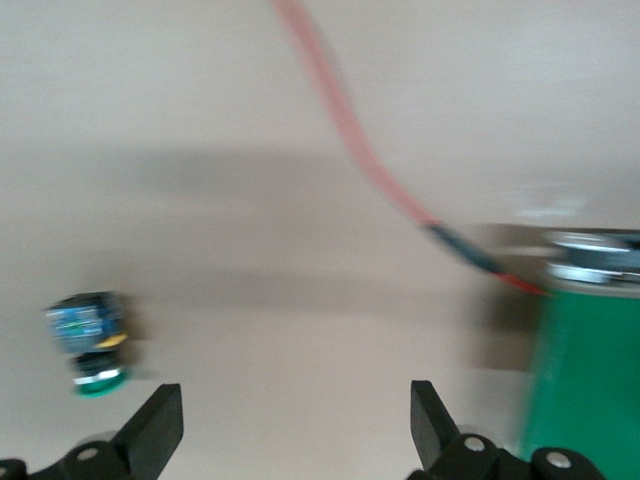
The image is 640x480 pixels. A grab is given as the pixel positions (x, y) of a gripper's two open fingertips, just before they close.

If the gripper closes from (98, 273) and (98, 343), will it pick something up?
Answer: No

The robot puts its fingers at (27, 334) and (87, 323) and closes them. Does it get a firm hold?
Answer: No

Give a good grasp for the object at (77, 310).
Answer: [[61, 289], [133, 329]]

